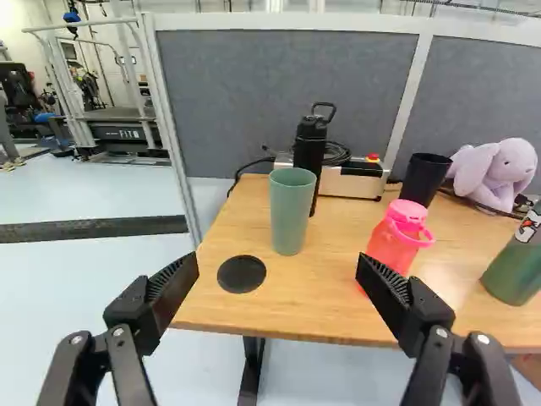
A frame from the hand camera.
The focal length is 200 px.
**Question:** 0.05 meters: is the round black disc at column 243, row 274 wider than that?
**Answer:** yes

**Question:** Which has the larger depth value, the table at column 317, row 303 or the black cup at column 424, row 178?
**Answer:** the black cup

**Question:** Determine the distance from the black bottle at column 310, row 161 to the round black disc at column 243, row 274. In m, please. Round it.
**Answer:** about 0.29 meters

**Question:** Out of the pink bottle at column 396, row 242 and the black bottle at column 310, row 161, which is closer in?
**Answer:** the pink bottle

